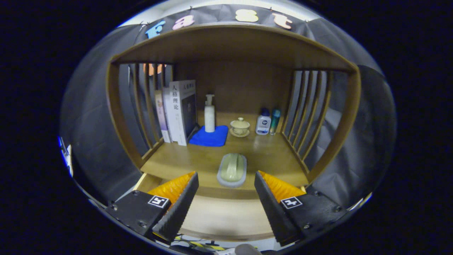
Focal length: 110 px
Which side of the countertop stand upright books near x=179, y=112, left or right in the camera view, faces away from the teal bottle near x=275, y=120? left
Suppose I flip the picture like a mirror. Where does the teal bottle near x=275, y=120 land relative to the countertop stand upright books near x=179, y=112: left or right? left
